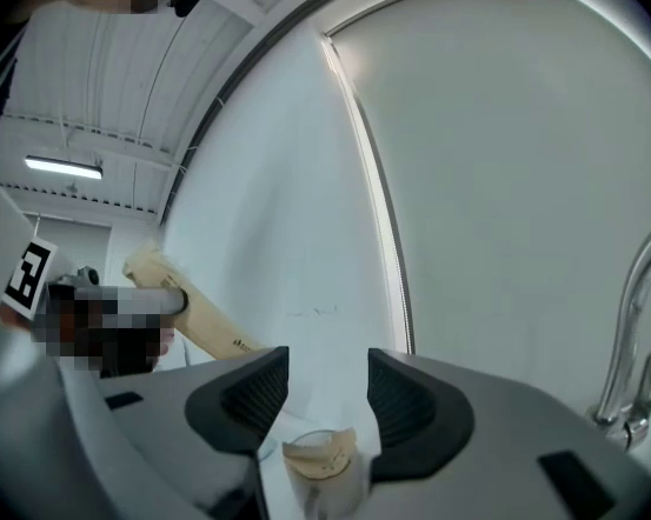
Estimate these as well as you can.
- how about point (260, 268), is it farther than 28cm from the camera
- yes
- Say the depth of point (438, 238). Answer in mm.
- 288mm
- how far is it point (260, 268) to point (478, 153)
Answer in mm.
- 518mm
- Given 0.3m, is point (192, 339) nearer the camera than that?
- yes
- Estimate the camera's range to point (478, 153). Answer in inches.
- 9.8in
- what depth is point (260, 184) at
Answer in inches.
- 17.7in
